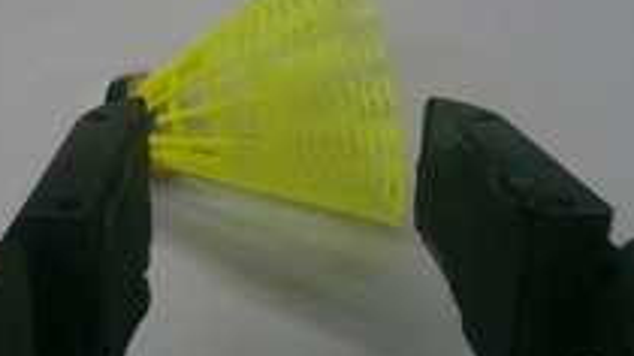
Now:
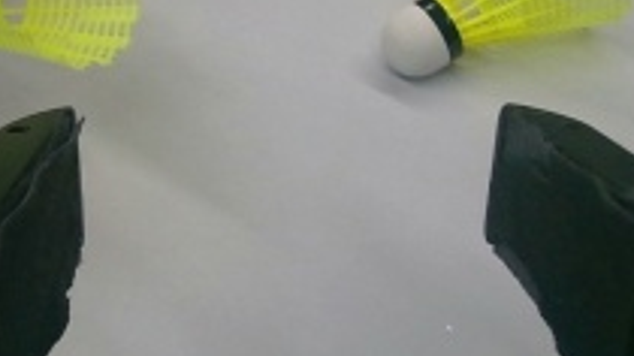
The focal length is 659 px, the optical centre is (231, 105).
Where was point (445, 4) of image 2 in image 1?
out of view
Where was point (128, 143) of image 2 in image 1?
out of view
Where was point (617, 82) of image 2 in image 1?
out of view
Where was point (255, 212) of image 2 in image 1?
out of view
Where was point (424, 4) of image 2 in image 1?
out of view
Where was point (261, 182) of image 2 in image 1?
out of view
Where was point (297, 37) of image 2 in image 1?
out of view
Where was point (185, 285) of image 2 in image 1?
out of view
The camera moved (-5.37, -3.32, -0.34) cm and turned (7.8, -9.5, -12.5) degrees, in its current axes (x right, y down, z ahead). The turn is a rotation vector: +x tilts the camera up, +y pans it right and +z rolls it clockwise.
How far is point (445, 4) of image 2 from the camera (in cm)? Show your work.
Same point in image 1: out of view, so can't triangulate
Estimated depth ≈ 23.8 cm
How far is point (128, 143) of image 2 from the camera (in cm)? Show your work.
Same point in image 1: out of view, so can't triangulate
Estimated depth ≈ 24.5 cm
